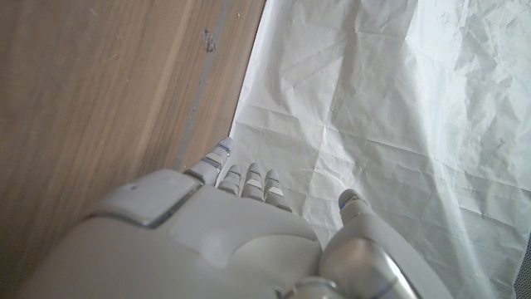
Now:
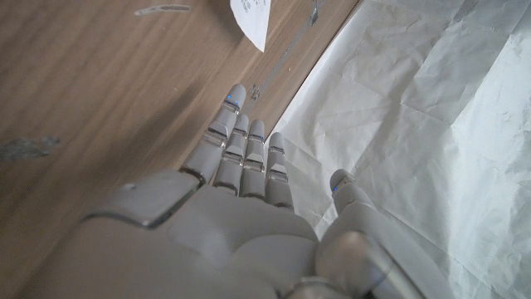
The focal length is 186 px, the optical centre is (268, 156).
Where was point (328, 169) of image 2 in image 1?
[307, 121]
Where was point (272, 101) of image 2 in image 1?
[230, 61]
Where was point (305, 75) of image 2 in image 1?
[255, 29]
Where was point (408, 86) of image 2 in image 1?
[358, 12]
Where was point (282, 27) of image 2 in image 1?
out of view
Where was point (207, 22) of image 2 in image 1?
out of view
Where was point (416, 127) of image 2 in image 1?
[376, 50]
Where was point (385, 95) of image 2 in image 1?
[339, 29]
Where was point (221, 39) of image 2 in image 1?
out of view
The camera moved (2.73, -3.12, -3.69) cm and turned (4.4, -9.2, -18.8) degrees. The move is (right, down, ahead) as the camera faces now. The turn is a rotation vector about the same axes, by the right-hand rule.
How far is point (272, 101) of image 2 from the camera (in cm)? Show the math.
Match in image 1: (230, 61)
Lens distortion: small, but non-square pixels can throw off triangulation
Depth ≈ 37.5 cm
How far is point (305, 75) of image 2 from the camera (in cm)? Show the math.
Match in image 1: (255, 29)
Lens distortion: small, but non-square pixels can throw off triangulation
Depth ≈ 48.4 cm
